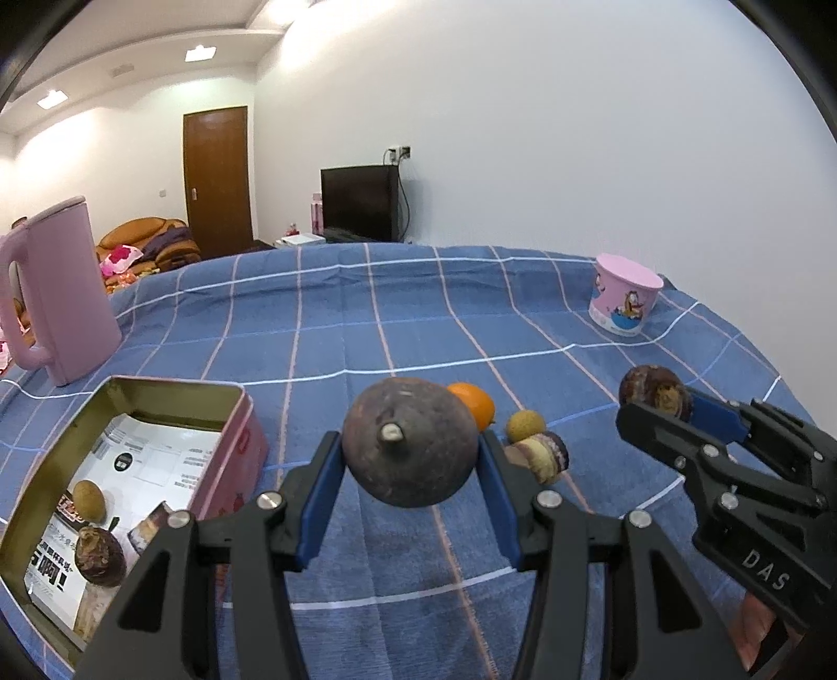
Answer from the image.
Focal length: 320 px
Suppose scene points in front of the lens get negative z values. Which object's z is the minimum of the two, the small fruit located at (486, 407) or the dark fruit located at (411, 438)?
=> The small fruit.
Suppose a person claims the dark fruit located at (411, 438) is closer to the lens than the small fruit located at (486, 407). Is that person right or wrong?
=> Right.
